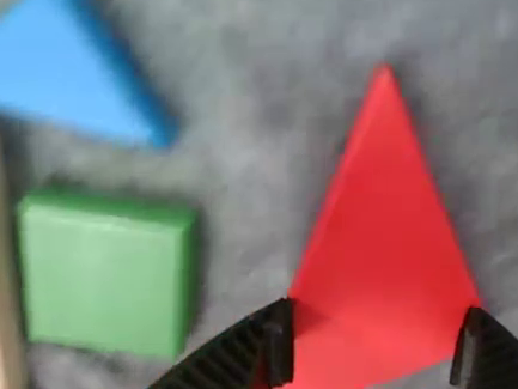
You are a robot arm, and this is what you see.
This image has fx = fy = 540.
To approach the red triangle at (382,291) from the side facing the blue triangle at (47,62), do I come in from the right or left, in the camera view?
left

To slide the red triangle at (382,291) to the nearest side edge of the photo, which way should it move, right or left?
right

